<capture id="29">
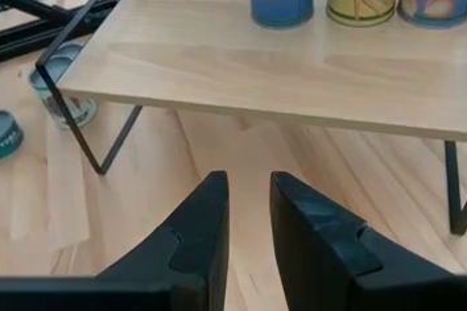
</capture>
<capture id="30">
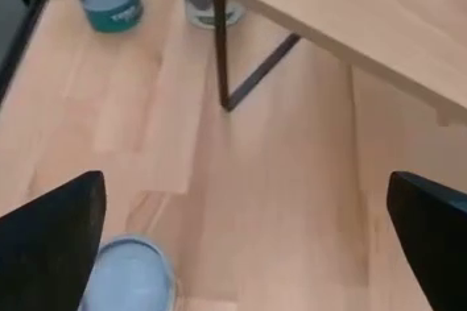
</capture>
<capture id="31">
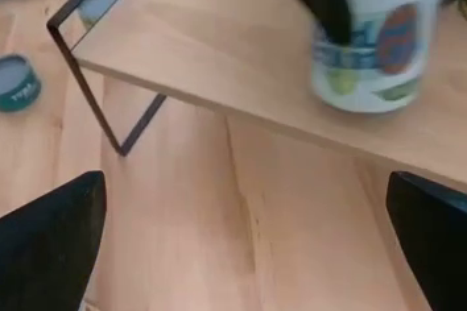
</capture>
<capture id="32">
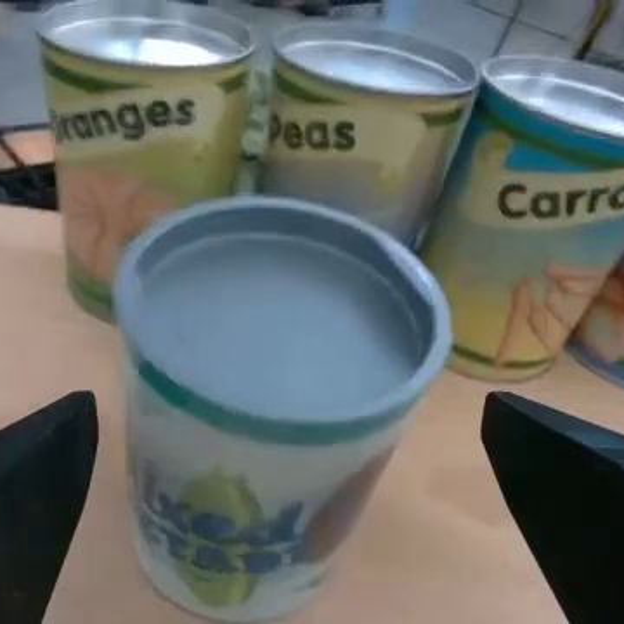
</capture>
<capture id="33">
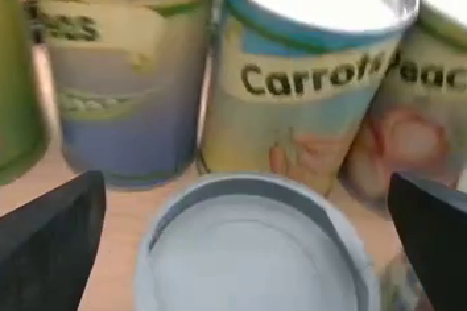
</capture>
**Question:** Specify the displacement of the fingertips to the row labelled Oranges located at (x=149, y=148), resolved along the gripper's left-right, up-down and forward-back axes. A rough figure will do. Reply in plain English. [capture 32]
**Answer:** It's 4 centimetres left, 4 centimetres up and 8 centimetres forward.

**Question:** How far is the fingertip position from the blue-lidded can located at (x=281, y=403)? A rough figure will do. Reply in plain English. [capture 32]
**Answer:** About 2 centimetres from the blue-lidded can located at (x=281, y=403).

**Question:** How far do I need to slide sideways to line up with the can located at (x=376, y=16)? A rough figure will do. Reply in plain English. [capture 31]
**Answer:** Roughly 6 centimetres right.

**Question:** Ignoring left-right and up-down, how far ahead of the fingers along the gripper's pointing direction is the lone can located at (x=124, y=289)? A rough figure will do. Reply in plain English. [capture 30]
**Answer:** Around 11 centimetres to go.

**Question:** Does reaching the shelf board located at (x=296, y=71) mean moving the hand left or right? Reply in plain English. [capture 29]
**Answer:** From what I can see, right.

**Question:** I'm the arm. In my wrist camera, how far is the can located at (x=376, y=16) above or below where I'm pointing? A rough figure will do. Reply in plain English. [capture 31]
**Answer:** 3 centimetres up relative to the gripper axis.

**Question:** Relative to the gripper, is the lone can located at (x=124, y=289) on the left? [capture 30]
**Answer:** Yep.

